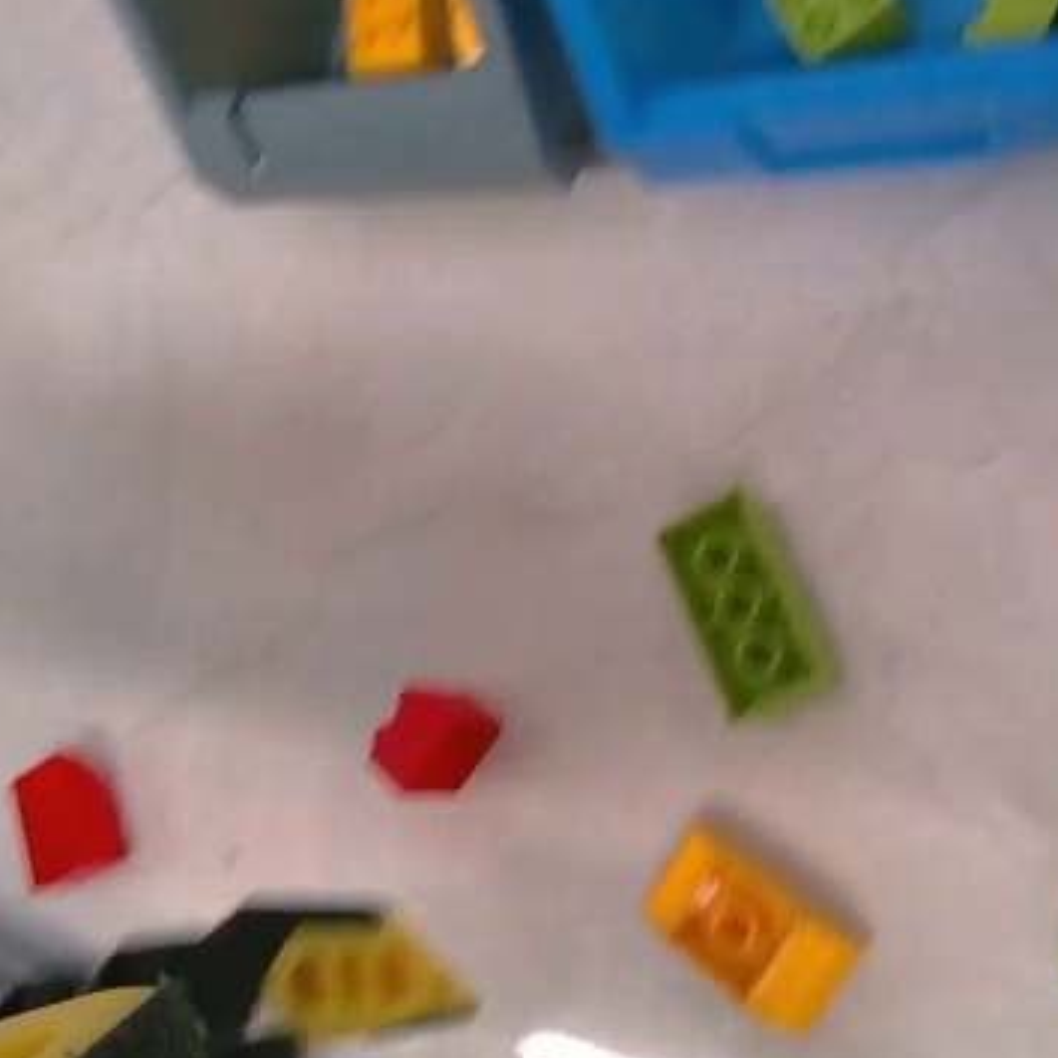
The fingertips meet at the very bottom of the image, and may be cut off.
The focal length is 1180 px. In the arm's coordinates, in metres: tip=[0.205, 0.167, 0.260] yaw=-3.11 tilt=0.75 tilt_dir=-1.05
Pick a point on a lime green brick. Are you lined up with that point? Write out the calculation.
Lime green brick: at (835, 7)
Spot straight below the gripper: (1041, 881)
Offset right in the image ~ -0.037 m
Offset up in the image ~ 0.258 m
Image right, in the arm's axes = (cos(yaw), sin(yaw)) = (cos(-3.11), sin(-3.11)) = (-1.000, -0.032)
Image up, in the arm's axes = (-sin(yaw), cos(yaw)) = (0.032, -1.000)
Move = offset right * image right + offset up * image up = -0.037 * (-1.000, -0.032) + 0.258 * (0.032, -1.000) = (0.045, -0.257) m
New position = tip + move = (0.205, 0.167) + (0.045, -0.257) = (0.250, -0.090) m
Length of the move = sqrt(0.045**2 + (-0.257)**2) = 0.261 m
Lined up (within 0.02 m)? 0.261 >= 0.02, so no
